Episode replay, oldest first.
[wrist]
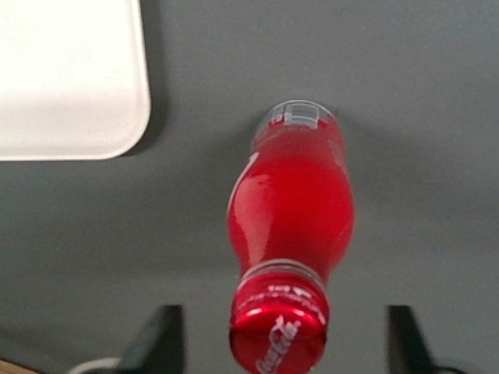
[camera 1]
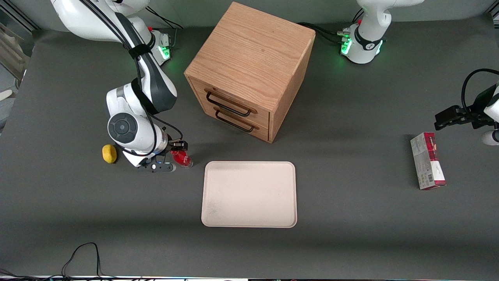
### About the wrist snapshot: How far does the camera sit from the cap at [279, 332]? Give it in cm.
13.7cm

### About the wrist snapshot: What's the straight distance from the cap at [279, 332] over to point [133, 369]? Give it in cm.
3.9cm

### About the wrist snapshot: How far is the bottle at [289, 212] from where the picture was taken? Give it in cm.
17.8cm

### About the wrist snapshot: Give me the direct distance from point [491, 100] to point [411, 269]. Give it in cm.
12.0cm

